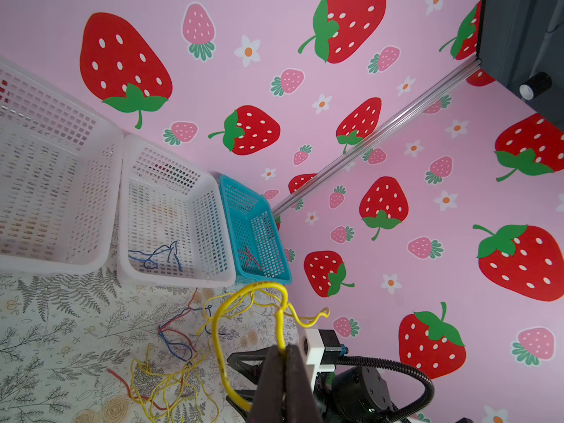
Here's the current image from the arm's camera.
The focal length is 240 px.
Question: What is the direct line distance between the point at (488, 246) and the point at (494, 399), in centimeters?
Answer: Approx. 36.5cm.

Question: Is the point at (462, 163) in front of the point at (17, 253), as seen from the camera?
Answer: No.

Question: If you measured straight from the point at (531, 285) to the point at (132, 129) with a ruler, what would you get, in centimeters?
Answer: Approx. 108.7cm.

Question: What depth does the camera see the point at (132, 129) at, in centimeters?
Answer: Approx. 62.4cm.

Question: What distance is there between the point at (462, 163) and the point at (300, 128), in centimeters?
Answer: Approx. 52.2cm.

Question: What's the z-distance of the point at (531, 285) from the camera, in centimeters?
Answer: Approx. 58.7cm.

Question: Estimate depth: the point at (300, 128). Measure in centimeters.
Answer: Approx. 80.5cm.

